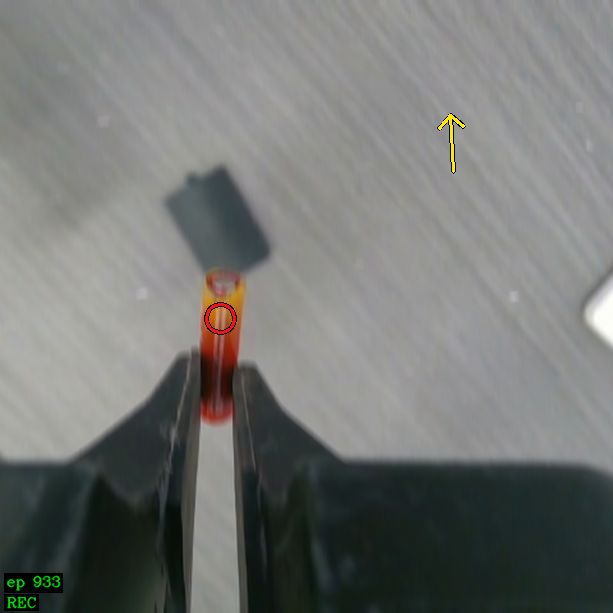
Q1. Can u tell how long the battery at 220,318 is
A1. Approximately 0.037 m.

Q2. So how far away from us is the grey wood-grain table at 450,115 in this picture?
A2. Approximately 0.300 m.

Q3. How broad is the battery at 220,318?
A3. Approximately 0.010 m.

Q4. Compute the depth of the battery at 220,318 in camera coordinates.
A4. Approximately 0.132 m.

